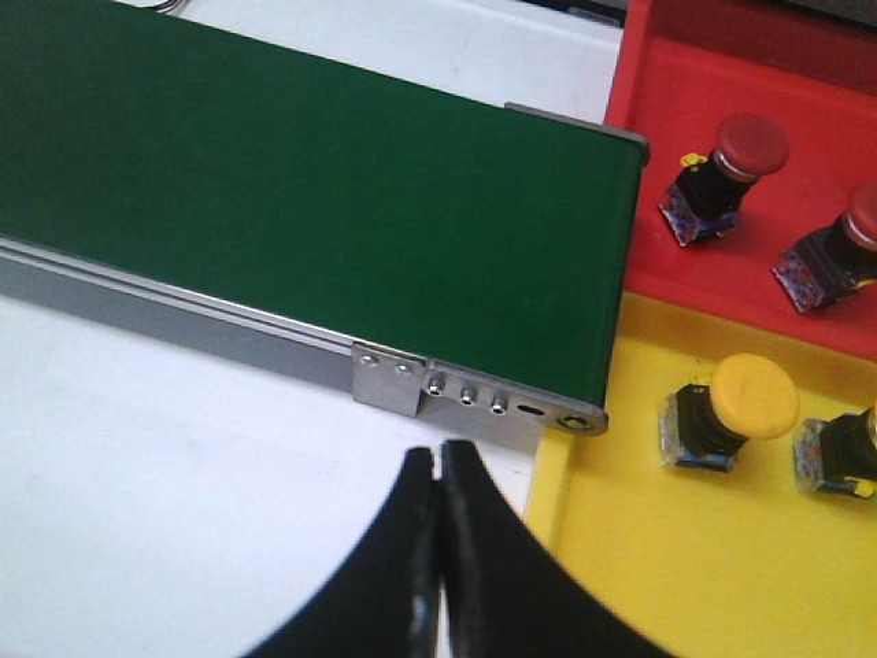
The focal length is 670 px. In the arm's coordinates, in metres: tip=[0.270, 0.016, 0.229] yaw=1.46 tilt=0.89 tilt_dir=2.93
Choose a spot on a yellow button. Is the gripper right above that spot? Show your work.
Yellow button: at (754, 394)
Going straight down, the gripper lands at: (396, 629)
Error right in the image ≈ 0.145 m
Error up in the image ≈ 0.082 m
Image right, in the arm's axes = (cos(yaw), sin(yaw)) = (cos(1.46), sin(1.46)) = (0.111, 0.994)
Image up, in the arm's axes = (-sin(yaw), cos(yaw)) = (-0.994, 0.111)
Move = error right · image right + error up · image up = 0.145 · (0.111, 0.994) + 0.082 · (-0.994, 0.111) = (-0.065, 0.153) m
Target = tip + move = (0.270, 0.016) + (-0.065, 0.153) = (0.205, 0.169) m
Distance to move = √((-0.065)² + 0.153²) = 0.166 m
Lined up (within 0.02 m)? 0.166 ≥ 0.02, so no
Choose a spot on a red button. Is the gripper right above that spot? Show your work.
Red button: at (754, 144)
Going straight down, the gripper lands at: (396, 629)
Error right in the image ≈ 0.173 m
Error up in the image ≈ 0.213 m
Image right, in the arm's axes = (cos(yaw), sin(yaw)) = (cos(1.46), sin(1.46)) = (0.111, 0.994)
Image up, in the arm's axes = (-sin(yaw), cos(yaw)) = (-0.994, 0.111)
Move = error right · image right + error up · image up = 0.173 · (0.111, 0.994) + 0.213 · (-0.994, 0.111) = (-0.193, 0.196) m
Target = tip + move = (0.270, 0.016) + (-0.193, 0.196) = (0.077, 0.212) m
Distance to move = √((-0.193)² + 0.196²) = 0.275 m
Lined up (within 0.02 m)? 0.275 ≥ 0.02, so no
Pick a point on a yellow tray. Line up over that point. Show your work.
Yellow tray: at (735, 562)
Going straight down, the gripper lands at: (396, 629)
Error right in the image ≈ 0.161 m
Error up in the image ≈ 0.028 m
Image right, in the arm's axes = (cos(yaw), sin(yaw)) = (cos(1.46), sin(1.46)) = (0.111, 0.994)
Image up, in the arm's axes = (-sin(yaw), cos(yaw)) = (-0.994, 0.111)
Move = error right · image right + error up · image up = 0.161 · (0.111, 0.994) + 0.028 · (-0.994, 0.111) = (-0.010, 0.163) m
Target = tip + move = (0.270, 0.016) + (-0.010, 0.163) = (0.260, 0.179) m
Distance to move = √((-0.010)² + 0.163²) = 0.163 m
Lined up already (within 0.02 m)? 0.163 ≥ 0.02, so no
